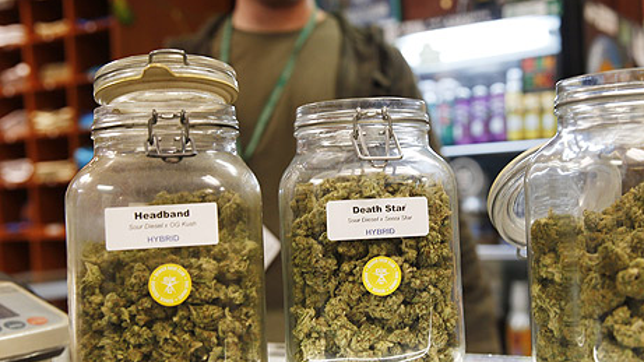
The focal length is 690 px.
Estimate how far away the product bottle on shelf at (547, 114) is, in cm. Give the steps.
Endpoints: (548, 90), (548, 137)
True span ≈ 18.8 cm
Apparent span = 137 - 90 = 47 px
Distance = focal length * true span / apparent span = 690 * 18.8 / 47 = 276.0 cm
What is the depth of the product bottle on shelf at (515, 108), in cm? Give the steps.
Endpoints: (513, 67), (515, 140)
True span ≈ 29.8 cm
Apparent span = sqrt((515 - 513)^2 + (140 - 67)^2) = 73 px
Distance = focal length * true span / apparent span = 690 * 29.8 / 73 = 281.7 cm
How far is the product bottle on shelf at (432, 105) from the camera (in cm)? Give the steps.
Endpoints: (420, 80), (436, 129)
True span ≈ 22.9 cm
Apparent span = sqrt((436 - 420)^2 + (129 - 80)^2) = 52 px
Distance = focal length * true span / apparent span = 690 * 22.9 / 52 = 303.9 cm
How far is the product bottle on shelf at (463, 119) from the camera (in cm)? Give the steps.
Endpoints: (461, 86), (462, 144)
True span ≈ 25.2 cm
Apparent span = sqrt((462 - 461)^2 + (144 - 86)^2) = 58 px
Distance = focal length * true span / apparent span = 690 * 25.2 / 58 = 299.8 cm
